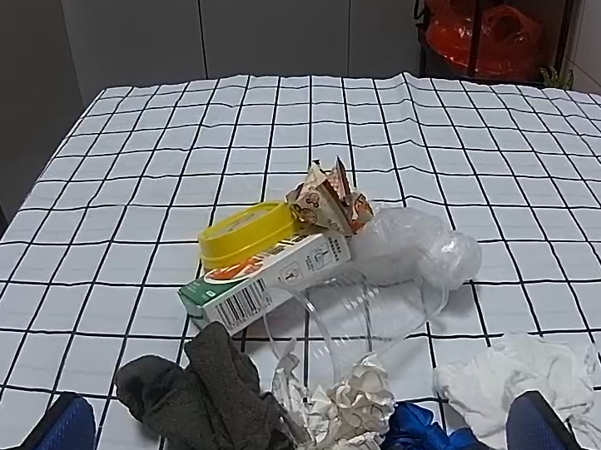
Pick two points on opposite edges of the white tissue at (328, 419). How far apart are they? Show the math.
Physical size ≈ 4.8 cm
Opposite edges: (291, 430), (394, 402)
Apparent size = √((394 - 291)² + (430 - 402)²) = 107 px
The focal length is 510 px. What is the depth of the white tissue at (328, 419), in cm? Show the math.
Depth = focal length · physical size / apparent size = 510 · 4.8 / 107 = 22.9 cm
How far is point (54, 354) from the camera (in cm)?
30.6
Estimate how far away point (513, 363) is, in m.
0.29
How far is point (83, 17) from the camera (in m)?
1.07
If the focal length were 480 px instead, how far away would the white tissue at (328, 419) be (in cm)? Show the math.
Depth = focal length · physical size / apparent size = 480 · 4.8 / 107 = 21.5 cm
